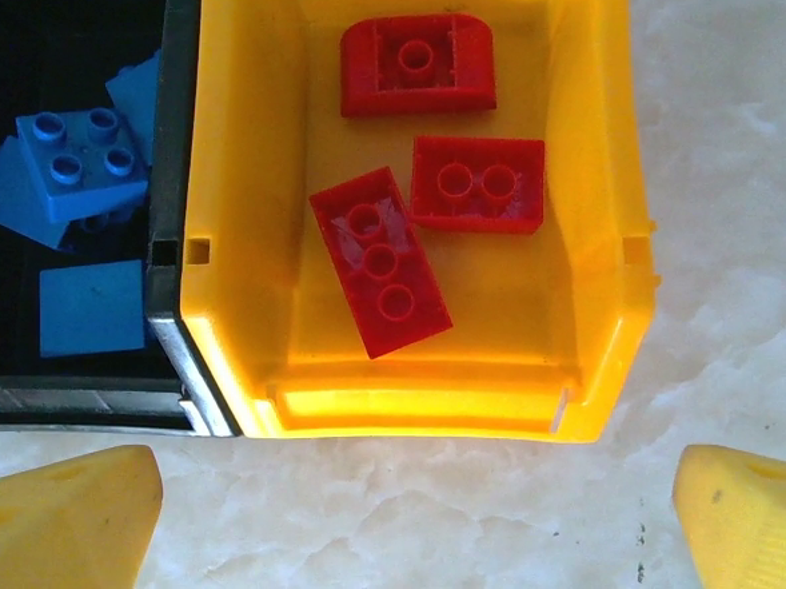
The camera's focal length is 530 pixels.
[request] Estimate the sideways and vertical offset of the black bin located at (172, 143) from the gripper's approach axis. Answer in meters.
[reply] To center the black bin located at (172, 143) on the tool axis, the gripper moves 0.07 m left and 0.04 m up.
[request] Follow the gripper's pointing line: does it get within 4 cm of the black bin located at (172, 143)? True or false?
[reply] false
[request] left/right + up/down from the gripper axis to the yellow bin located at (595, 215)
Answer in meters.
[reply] To center the yellow bin located at (595, 215) on the tool axis, the gripper moves 0.05 m right and 0.02 m up.
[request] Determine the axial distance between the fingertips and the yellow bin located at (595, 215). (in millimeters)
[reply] 73 mm more.
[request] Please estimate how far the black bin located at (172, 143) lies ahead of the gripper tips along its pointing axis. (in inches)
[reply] The black bin located at (172, 143): 3 in.
